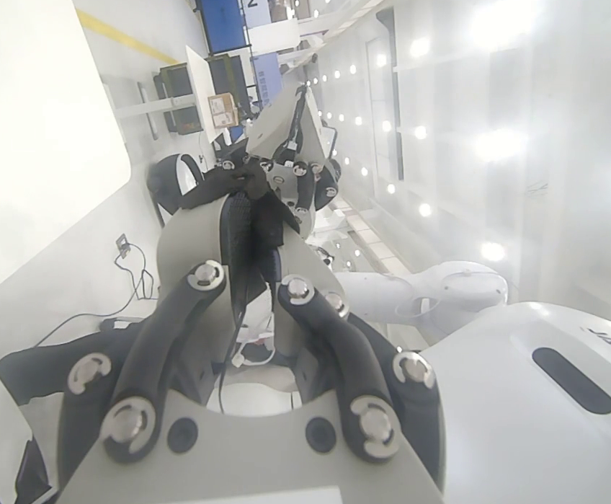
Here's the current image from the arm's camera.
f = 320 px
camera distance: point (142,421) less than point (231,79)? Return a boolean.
True

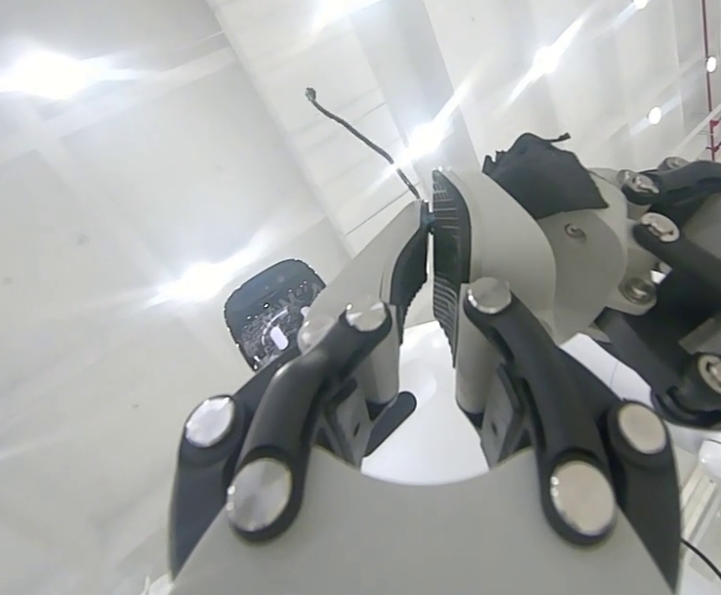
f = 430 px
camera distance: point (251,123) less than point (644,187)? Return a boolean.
False

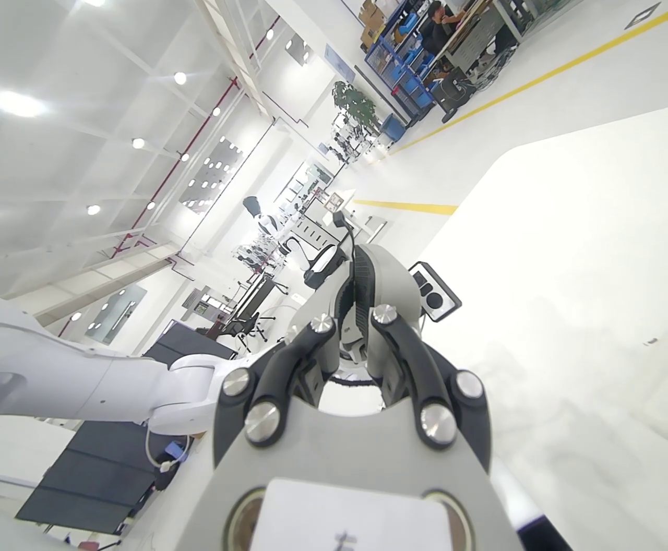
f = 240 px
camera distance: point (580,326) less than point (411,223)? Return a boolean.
True

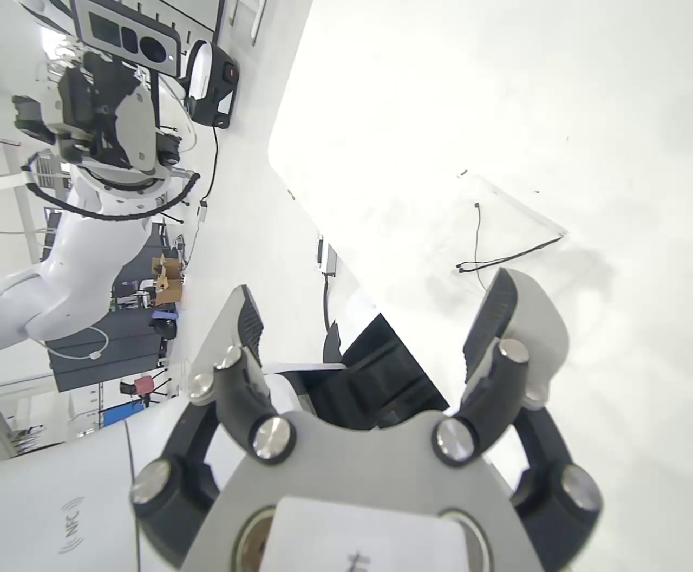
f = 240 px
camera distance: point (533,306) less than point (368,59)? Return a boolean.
True

